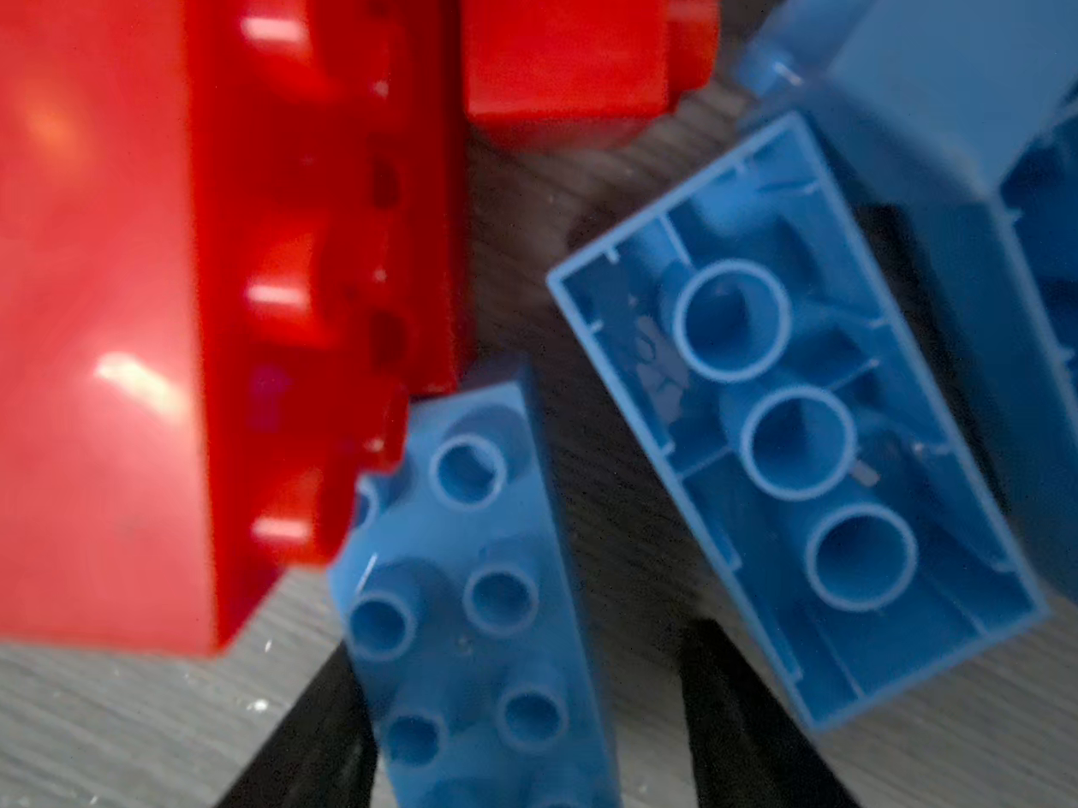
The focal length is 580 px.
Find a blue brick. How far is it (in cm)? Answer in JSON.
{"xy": [462, 576], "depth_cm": 7.5}
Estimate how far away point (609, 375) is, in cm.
6.6
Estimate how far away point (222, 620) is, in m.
0.038
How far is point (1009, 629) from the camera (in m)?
0.067
